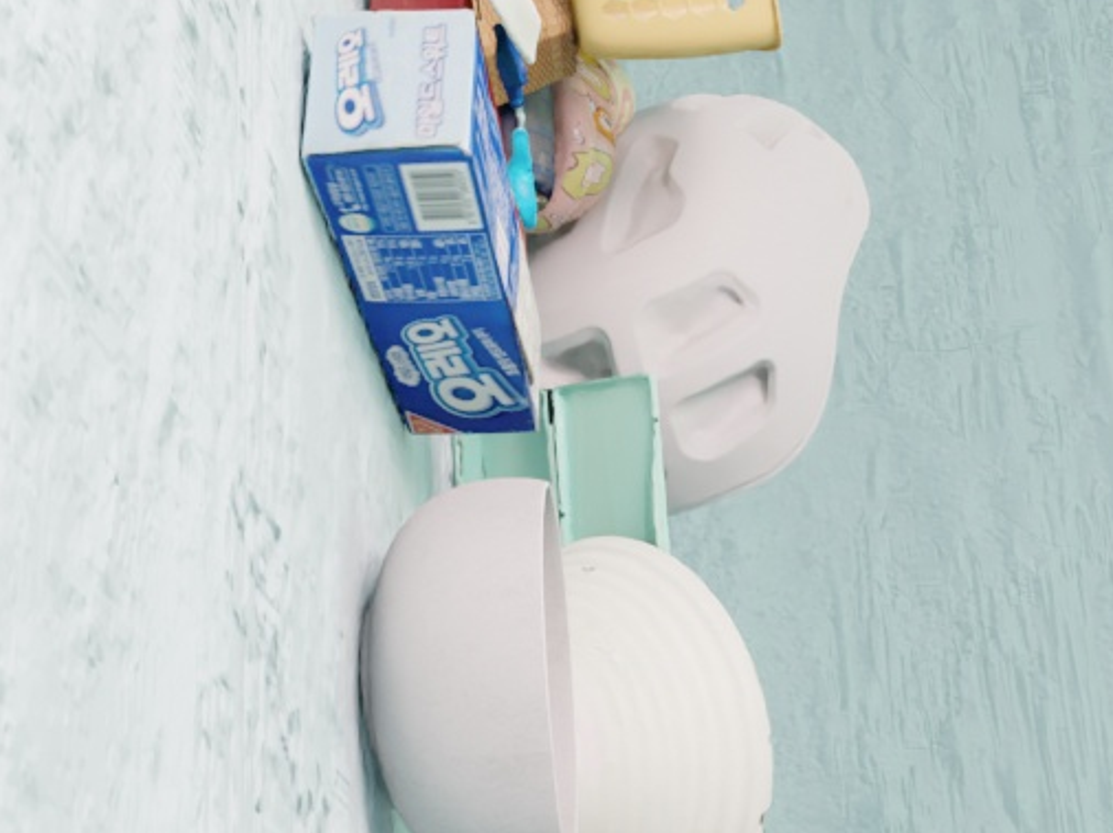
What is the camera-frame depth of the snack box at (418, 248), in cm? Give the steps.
Edges: (373, 10), (464, 432)
Actual size across the view ≈ 15.5 cm
Size in pixels = √((464 - 373)² + (432 - 10)²) = 432 px
Focal length ≈ 2020 px
Distance from the camera = focal length · actual size / size in pixels = 2020 · 15.5 / 432 = 72.5 cm
